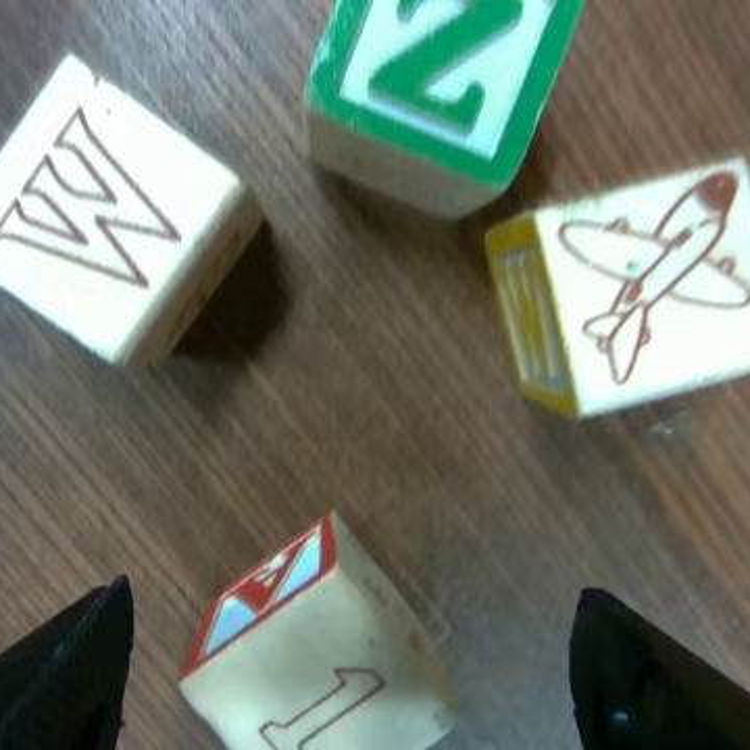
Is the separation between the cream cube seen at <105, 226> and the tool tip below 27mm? no
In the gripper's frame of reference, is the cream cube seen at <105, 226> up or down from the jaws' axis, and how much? up: 52mm
